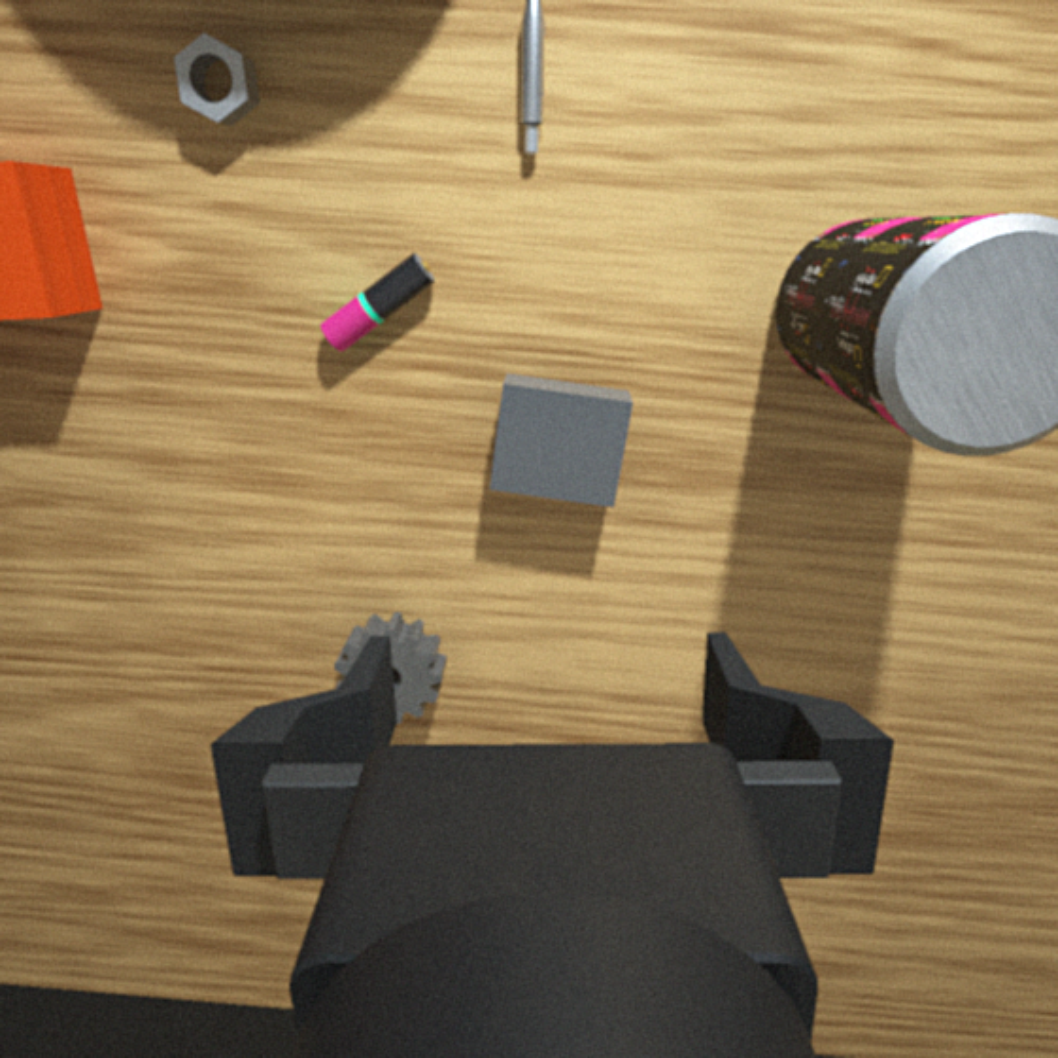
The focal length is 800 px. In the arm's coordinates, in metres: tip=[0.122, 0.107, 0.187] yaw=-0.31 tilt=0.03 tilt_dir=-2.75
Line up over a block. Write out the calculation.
Block: pixel (560, 439)
Spot straight below the gripper: (555, 477)
Error right in the image ≈ 0.002 m
Error up in the image ≈ 0.016 m
Image right, in the arm's axes = (cos(yaw), sin(yaw)) = (cos(-0.31), sin(-0.31)) = (0.952, -0.305)
Image up, in the arm's axes = (-sin(yaw), cos(yaw)) = (0.305, 0.952)
Move = error right × image right + error up × image up = 0.002 × (0.952, -0.305) + 0.016 × (0.305, 0.952) = (0.007, 0.015) m
New position = tip + move = (0.122, 0.107) + (0.007, 0.015) = (0.129, 0.122) m
Distance to move = √(0.007² + 0.015²) = 0.017 m
Lined up before moving (within 0.02 m)? 0.017 < 0.02, so yes
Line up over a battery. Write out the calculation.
Battery: pixel (378, 303)
Spot straight below the gripper: (555, 477)
Error right in the image ≈ -0.071 m
Error up in the image ≈ 0.071 m
Image right, in the arm's axes = (cos(yaw), sin(yaw)) = (cos(-0.31), sin(-0.31)) = (0.952, -0.305)
Image up, in the arm's axes = (-sin(yaw), cos(yaw)) = (0.305, 0.952)
Move = error right × image right + error up × image up = -0.071 × (0.952, -0.305) + 0.071 × (0.305, 0.952) = (-0.046, 0.089) m
New position = tip + move = (0.122, 0.107) + (-0.046, 0.089) = (0.076, 0.196) m
Distance to move = √((-0.046)² + 0.089²) = 0.100 m
Lined up before moving (within 0.02 m)? 0.100 ≥ 0.02, so no
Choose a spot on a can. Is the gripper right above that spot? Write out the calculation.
Can: pixel (934, 325)
Spot straight below the gripper: (555, 477)
Error right in the image ≈ 0.105 m
Error up in the image ≈ 0.072 m
Image right, in the arm's axes = (cos(yaw), sin(yaw)) = (cos(-0.31), sin(-0.31)) = (0.952, -0.305)
Image up, in the arm's axes = (-sin(yaw), cos(yaw)) = (0.305, 0.952)
Move = error right × image right + error up × image up = 0.105 × (0.952, -0.305) + 0.072 × (0.305, 0.952) = (0.122, 0.037) m
New position = tip + move = (0.122, 0.107) + (0.122, 0.037) = (0.244, 0.144) m
Distance to move = √(0.122² + 0.037²) = 0.127 m
Lined up (within 0.02 m)? 0.127 ≥ 0.02, so no
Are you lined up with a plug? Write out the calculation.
Plug: pixel (531, 72)
Spot straight below the gripper: (555, 477)
Error right in the image ≈ -0.007 m
Error up in the image ≈ 0.153 m
Image right, in the arm's axes = (cos(yaw), sin(yaw)) = (cos(-0.31), sin(-0.31)) = (0.952, -0.305)
Image up, in the arm's axes = (-sin(yaw), cos(yaw)) = (0.305, 0.952)
Move = error right × image right + error up × image up = -0.007 × (0.952, -0.305) + 0.153 × (0.305, 0.952) = (0.040, 0.148) m
New position = tip + move = (0.122, 0.107) + (0.040, 0.148) = (0.162, 0.255) m
Distance to move = √(0.040² + 0.148²) = 0.153 m
Lined up (within 0.02 m)? 0.153 ≥ 0.02, so no
